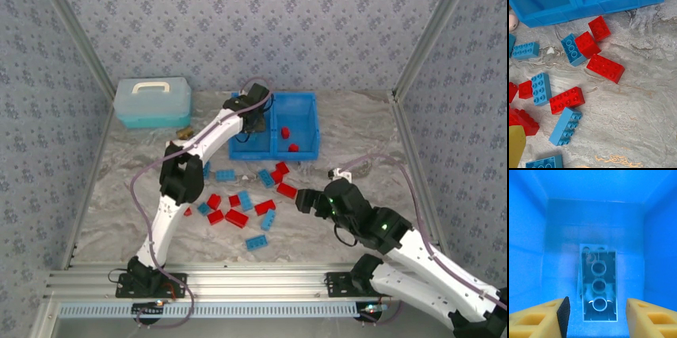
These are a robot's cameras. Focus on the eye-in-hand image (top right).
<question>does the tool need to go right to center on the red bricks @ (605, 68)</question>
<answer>yes</answer>
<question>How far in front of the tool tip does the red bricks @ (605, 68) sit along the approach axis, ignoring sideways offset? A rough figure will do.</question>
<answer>184 mm</answer>
